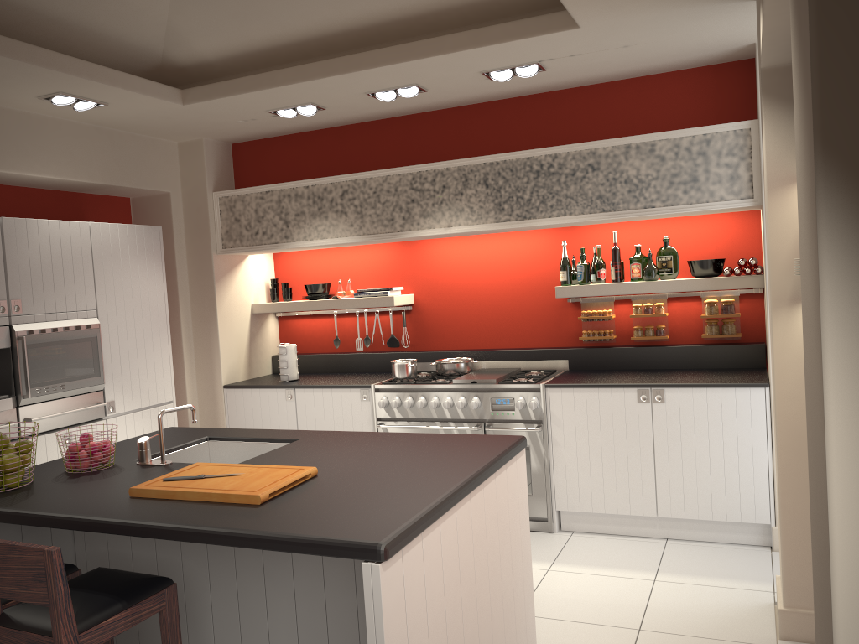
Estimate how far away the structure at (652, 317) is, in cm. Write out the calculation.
Opposite edges: (649, 294), (649, 341)
Physical size ≈ 33.8 cm
Apparent size = 341 - 294 = 47 px
Focal length ≈ 740 px
Distance = focal length * physical size / apparent size = 740 * 33.8 / 47 = 532.2 cm
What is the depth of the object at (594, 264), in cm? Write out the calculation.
Opposite edges: (594, 245), (593, 283)
Physical size ≈ 27.7 cm
Apparent size = sqrt((594 - 593)^2 + (283 - 245)^2) = 38 px
Distance = focal length * physical size / apparent size = 740 * 27.7 / 38 = 539.4 cm
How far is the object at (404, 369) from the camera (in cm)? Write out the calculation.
Opposite edges: (392, 369), (416, 369)
Physical size ≈ 18.4 cm
Apparent size = 416 - 392 = 24 px
Distance = focal length * physical size / apparent size = 740 * 18.4 / 24 = 567.3 cm
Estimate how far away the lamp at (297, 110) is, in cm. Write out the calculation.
Opposite edges: (277, 115), (323, 108)
Physical size ≈ 32.8 cm
Apparent size = sqrt((323 - 277)^2 + (115 - 108)^2) = 47 px
Distance = focal length * physical size / apparent size = 740 * 32.8 / 47 = 516.4 cm
